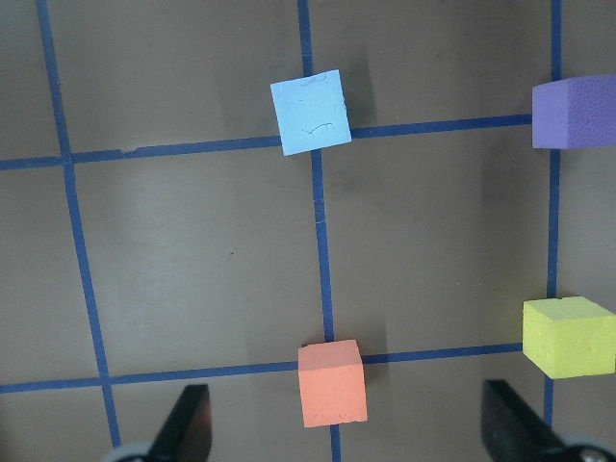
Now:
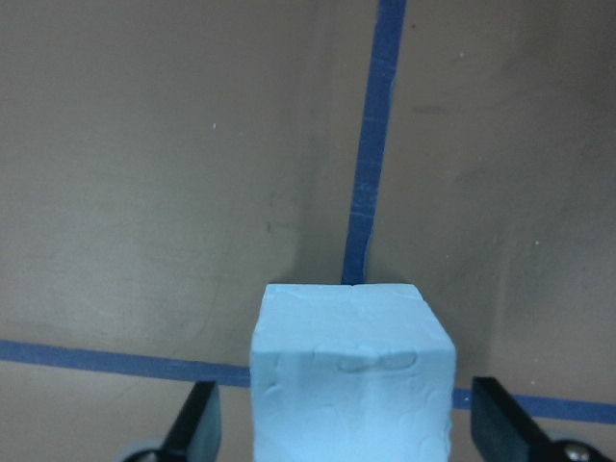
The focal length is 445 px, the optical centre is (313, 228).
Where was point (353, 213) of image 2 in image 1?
[303, 55]
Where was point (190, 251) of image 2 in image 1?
[239, 86]
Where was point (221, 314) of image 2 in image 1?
[257, 112]
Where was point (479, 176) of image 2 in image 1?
[350, 28]
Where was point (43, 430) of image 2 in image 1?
[188, 186]
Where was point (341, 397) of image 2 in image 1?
[304, 96]
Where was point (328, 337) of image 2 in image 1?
[296, 81]
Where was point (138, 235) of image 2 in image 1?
[216, 83]
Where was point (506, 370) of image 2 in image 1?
[384, 113]
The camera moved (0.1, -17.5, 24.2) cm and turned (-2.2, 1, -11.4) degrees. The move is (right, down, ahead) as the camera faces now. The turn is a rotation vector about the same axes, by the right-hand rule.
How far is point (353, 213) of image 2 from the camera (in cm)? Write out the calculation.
Same point in image 1: (303, 55)
Lens distortion: small
With the camera's turn undone = (303, 55) rotated by (2.2, -1, 11.4) degrees = (332, 36)
Disparity in y = 36 − 213 = -177 px
Pixels from centre = 36 − 228 = -192 px
Depth = (focal length × move down − pixels from centre × move ahead) ÷ disparity = (445 × (-17.5) − (-192) × 24.2) ÷ (-177) = (-7787.5 − (-4646.4)) ÷ (-177) = -3141.1 ÷ (-177) = 17.7 cm
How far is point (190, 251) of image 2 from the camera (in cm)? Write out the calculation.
Same point in image 1: (239, 86)
Lens distortion: small
With the camera's turn undone = (239, 86) rotated by (2.2, -1, 11.4) degrees = (262, 54)
Disparity in y = 54 − 251 = -197 px
Pixels from centre = 54 − 228 = -174 px
Depth = (focal length × move down − pixels from centre × move ahead) ÷ disparity = (445 × (-17.5) − (-174) × 24.2) ÷ (-197) = (-7787.5 − (-4210.8)) ÷ (-197) = -3576.7 ÷ (-197) = 18.2 cm
